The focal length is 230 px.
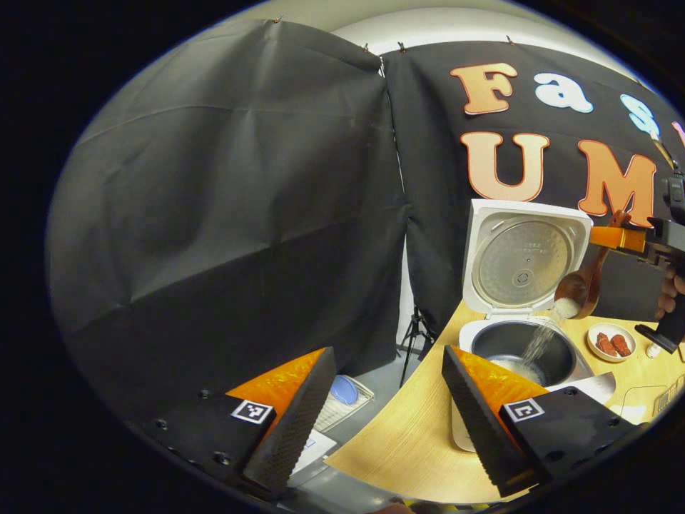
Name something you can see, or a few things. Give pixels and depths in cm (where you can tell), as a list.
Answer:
- white rice cooker (499, 343): 35.0 cm
- wooden spoon (581, 285)
- wooden table (414, 435)

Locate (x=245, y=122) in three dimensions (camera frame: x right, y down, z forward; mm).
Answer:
(-265, -375, 440)

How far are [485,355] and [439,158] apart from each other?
32.87 inches

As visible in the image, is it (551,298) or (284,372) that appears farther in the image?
(551,298)

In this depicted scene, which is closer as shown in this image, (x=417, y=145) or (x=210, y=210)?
(x=210, y=210)

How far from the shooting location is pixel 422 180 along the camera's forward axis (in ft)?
2.889

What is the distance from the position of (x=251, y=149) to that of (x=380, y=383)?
1.363 m

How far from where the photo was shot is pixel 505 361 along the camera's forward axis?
0.339 m

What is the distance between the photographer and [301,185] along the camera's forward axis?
1.898ft

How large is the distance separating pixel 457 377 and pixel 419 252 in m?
0.947

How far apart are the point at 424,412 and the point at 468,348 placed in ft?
0.595

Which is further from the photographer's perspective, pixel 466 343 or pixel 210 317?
pixel 210 317

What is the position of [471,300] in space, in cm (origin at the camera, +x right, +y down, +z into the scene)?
(23.7, 9.3, 36.9)

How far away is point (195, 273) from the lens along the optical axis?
42.5 cm

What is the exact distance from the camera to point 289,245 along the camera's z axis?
1.914ft

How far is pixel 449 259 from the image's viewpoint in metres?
0.918

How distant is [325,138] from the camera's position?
0.604 meters

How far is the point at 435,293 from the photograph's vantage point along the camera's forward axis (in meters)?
1.008
